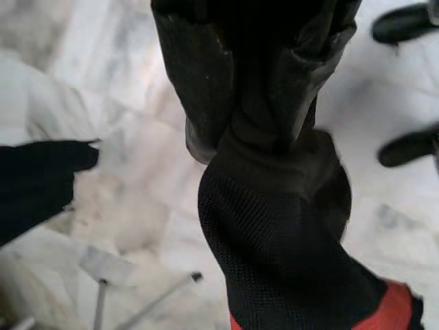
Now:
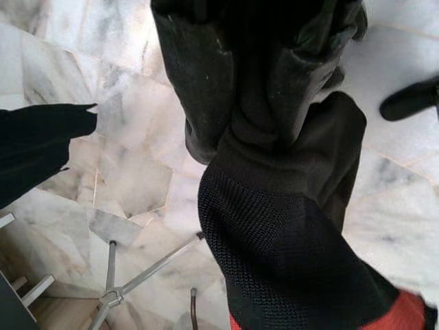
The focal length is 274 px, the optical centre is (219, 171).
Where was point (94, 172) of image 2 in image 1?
[90, 207]
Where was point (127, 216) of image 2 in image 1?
[121, 254]
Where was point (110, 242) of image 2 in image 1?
[100, 281]
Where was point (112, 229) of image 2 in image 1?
[104, 267]
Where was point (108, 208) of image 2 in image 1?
[101, 245]
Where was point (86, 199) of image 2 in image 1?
[79, 234]
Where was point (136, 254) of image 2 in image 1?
[127, 294]
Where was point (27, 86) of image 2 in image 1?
[31, 122]
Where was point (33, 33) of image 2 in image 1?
[42, 70]
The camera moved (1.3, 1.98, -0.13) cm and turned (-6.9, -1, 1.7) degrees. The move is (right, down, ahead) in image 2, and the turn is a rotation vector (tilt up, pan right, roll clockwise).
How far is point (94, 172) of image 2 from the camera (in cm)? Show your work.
Same point in image 1: (90, 207)
Lens distortion: small
Corrected for the turn = (90, 207) rotated by (6.9, 1, -1.7) degrees = (98, 177)
Parallax in y = 177 − 172 = 5 px, too small to triangulate
Depth by eye ≈ 104.3 cm
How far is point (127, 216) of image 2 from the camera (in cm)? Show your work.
Same point in image 1: (121, 254)
Lens distortion: small
Corrected for the turn = (121, 254) rotated by (6.9, 1, -1.7) degrees = (131, 221)
Parallax in y = 221 − 216 = 5 px, too small to triangulate
Depth by eye ≈ 108.5 cm
